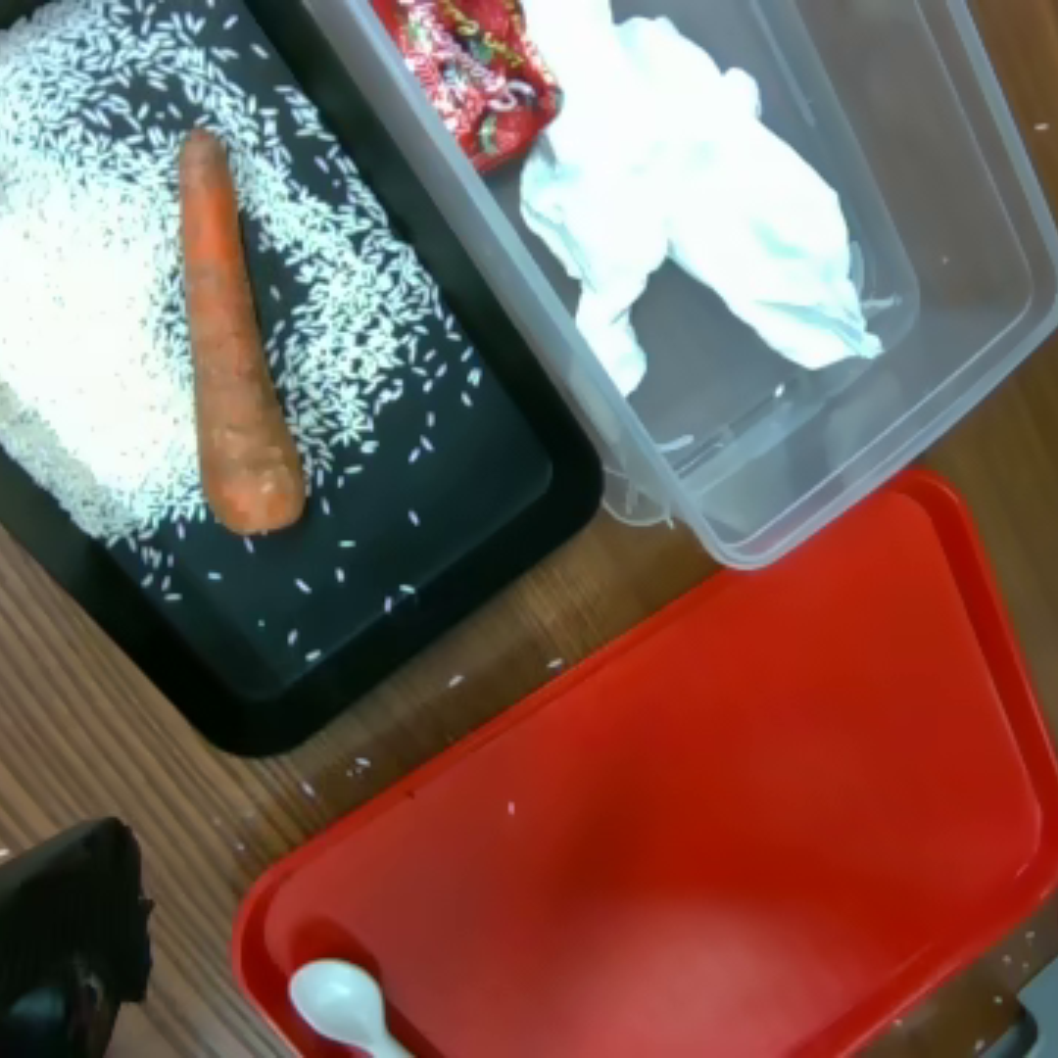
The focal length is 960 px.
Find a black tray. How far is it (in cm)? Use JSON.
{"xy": [501, 495], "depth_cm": 41.5}
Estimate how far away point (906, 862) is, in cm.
53.9
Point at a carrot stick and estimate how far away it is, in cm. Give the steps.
Location: (251, 483)
Endpoints: (179, 177), (266, 531)
Size in pixels = √((266 - 179)² + (531 - 177)²) = 365 px
True size ≈ 13.0 cm
Distance = focal length × true size / size in pixels = 960 × 13.0 / 365 = 34.2 cm
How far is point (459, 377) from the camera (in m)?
0.398
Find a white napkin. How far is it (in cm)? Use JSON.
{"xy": [662, 177], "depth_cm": 37.4}
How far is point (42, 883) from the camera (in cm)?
7.9
